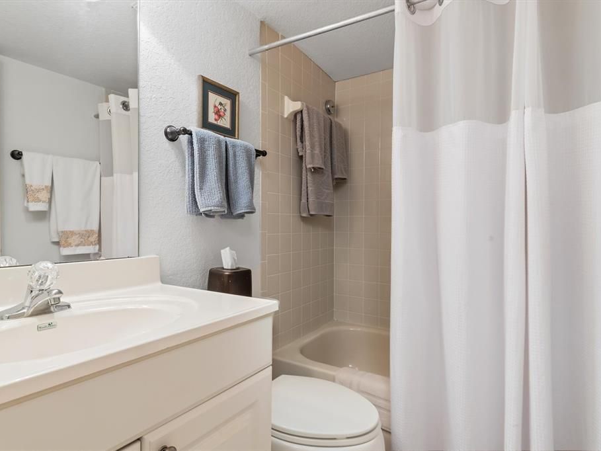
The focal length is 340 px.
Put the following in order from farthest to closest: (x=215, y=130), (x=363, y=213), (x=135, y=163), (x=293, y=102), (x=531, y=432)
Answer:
(x=363, y=213), (x=293, y=102), (x=215, y=130), (x=135, y=163), (x=531, y=432)

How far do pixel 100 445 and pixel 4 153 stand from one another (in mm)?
715

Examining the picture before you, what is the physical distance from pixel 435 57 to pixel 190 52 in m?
0.88

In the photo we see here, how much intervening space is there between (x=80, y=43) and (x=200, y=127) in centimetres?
43

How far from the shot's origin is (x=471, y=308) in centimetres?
103

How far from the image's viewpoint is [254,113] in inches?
62.7

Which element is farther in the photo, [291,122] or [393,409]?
[291,122]

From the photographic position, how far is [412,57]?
113cm

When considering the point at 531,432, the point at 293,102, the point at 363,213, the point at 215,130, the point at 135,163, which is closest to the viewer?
the point at 531,432

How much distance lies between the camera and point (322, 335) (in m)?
2.06

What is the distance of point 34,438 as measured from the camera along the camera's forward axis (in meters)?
0.44

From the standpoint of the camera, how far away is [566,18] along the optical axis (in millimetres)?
936

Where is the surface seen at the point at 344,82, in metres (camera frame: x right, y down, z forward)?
(0.30, -0.98, 2.30)

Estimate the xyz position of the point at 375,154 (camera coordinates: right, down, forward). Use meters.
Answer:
(0.49, -0.46, 2.19)

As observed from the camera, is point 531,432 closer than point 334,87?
Yes

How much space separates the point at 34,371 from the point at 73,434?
4.3 inches

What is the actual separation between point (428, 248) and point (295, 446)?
0.74 m

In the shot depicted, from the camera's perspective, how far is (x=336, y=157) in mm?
2033

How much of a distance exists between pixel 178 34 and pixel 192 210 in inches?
25.2

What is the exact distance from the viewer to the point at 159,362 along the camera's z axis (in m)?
0.59

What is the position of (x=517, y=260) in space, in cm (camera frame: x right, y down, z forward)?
(61, 10, 94)

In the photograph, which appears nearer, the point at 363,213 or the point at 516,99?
the point at 516,99

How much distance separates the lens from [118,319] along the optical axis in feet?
2.73
